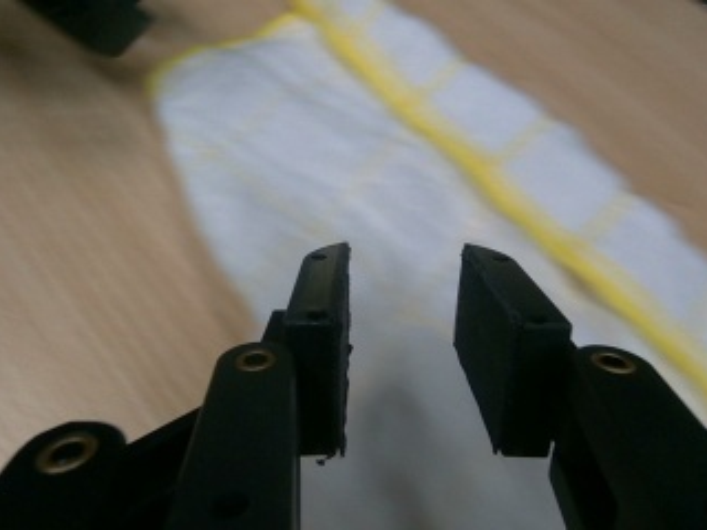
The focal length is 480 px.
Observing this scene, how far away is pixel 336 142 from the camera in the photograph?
203 millimetres

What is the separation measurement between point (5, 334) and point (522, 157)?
0.208 metres

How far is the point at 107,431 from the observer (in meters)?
0.060

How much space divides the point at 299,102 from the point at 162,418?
0.140m

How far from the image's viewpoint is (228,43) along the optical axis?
0.223 metres

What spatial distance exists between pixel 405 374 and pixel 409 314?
2.2 centimetres

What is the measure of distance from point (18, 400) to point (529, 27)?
0.298 m

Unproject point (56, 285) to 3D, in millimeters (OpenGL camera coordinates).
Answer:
(-94, -7, -151)

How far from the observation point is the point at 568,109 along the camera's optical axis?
9.59 inches

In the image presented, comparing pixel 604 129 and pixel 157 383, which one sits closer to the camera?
pixel 157 383

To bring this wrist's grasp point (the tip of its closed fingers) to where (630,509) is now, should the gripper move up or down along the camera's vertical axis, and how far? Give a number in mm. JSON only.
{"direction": "down", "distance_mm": 19}

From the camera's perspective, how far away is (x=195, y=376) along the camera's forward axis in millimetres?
145

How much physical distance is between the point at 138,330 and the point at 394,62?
6.80 inches

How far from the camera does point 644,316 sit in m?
0.186

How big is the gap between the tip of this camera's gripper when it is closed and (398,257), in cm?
6.8

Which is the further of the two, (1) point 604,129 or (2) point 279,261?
(1) point 604,129

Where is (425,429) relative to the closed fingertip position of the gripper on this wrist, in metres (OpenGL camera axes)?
(0.013, -0.045, -0.037)

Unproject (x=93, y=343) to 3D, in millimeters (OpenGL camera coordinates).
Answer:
(-78, -24, -144)

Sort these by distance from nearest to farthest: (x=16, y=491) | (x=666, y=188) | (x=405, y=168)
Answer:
(x=16, y=491) < (x=405, y=168) < (x=666, y=188)

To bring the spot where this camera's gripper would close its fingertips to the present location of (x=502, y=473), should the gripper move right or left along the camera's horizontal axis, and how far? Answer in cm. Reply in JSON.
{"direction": "right", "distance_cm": 3.6}

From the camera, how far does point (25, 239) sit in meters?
0.157

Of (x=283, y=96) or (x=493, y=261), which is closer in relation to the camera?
(x=493, y=261)

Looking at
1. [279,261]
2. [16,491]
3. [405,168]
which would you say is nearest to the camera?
[16,491]

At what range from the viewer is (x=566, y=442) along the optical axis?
0.232 ft

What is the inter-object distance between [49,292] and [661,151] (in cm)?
27.5

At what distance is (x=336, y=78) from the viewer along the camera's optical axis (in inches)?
8.78

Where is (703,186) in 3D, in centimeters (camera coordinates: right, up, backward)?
(17.2, 3.9, -23.3)
